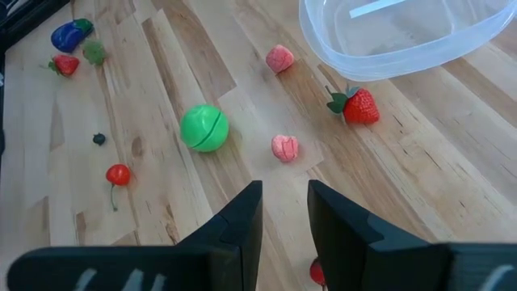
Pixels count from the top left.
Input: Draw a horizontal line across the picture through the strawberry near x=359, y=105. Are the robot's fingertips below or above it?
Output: below
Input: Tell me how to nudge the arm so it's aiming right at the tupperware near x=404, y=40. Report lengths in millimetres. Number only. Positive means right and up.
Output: 132, 64
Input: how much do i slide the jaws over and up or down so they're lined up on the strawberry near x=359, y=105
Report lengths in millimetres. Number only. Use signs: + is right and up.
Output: 75, 8
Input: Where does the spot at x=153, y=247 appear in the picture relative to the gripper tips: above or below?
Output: below
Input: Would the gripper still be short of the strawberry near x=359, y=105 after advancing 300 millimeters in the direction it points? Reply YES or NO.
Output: NO
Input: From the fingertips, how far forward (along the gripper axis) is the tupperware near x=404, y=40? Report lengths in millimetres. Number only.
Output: 191
